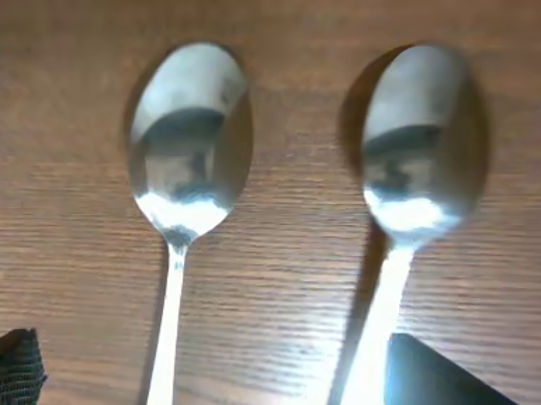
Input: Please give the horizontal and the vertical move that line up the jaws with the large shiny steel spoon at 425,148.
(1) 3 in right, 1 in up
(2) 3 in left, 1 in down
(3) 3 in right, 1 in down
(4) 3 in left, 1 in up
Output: (1) 3 in right, 1 in up
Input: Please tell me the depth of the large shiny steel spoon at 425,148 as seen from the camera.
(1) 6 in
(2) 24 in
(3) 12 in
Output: (1) 6 in
